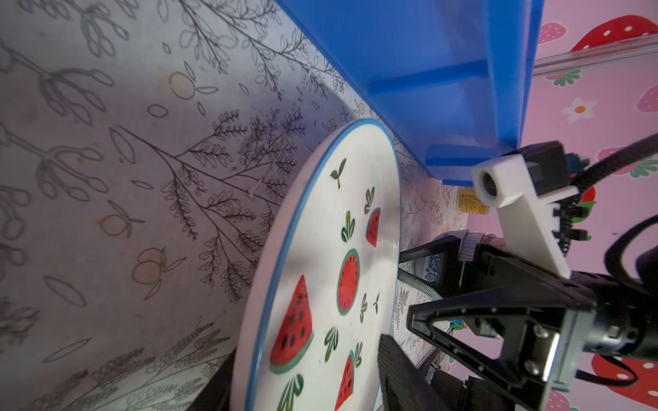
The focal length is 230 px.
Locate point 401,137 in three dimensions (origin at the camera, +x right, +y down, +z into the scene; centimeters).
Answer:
(8.4, -7.5, 23.7)

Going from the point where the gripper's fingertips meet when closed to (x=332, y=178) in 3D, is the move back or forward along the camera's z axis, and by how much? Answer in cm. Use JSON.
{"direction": "forward", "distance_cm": 2.6}

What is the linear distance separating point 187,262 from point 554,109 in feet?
3.060

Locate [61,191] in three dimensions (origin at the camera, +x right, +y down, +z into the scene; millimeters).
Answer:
(-79, -7, 71)

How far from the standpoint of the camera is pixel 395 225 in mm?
209

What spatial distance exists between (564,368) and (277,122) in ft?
0.652

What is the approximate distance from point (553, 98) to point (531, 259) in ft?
2.473

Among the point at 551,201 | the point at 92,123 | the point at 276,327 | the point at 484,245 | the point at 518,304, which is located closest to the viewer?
the point at 92,123

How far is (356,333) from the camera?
0.595 ft

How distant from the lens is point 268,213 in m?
0.130

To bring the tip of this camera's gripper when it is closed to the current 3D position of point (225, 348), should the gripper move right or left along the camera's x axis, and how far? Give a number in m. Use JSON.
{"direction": "left", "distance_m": 0.048}

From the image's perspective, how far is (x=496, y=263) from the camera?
0.612 ft

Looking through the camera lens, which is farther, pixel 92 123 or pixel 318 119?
pixel 318 119

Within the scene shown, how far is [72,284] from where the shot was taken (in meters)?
0.075

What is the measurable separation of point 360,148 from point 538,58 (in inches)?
33.89

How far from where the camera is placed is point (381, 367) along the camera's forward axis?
0.087 m

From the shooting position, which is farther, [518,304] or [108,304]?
[518,304]

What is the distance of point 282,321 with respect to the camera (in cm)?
10.6

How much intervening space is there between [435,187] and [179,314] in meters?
0.380

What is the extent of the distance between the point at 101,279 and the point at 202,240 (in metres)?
0.035

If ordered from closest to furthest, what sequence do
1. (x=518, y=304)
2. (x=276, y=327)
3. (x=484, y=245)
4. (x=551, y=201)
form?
(x=276, y=327) → (x=518, y=304) → (x=551, y=201) → (x=484, y=245)

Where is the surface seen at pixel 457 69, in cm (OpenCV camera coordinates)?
(7.3, -7.2, 12.1)

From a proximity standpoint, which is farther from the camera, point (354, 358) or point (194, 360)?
point (354, 358)

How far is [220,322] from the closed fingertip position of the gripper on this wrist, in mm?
54

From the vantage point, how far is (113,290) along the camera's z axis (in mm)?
83

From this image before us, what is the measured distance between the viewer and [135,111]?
8.1 centimetres

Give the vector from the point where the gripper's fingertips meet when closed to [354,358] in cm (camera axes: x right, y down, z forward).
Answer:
(2.9, 5.5, 8.8)
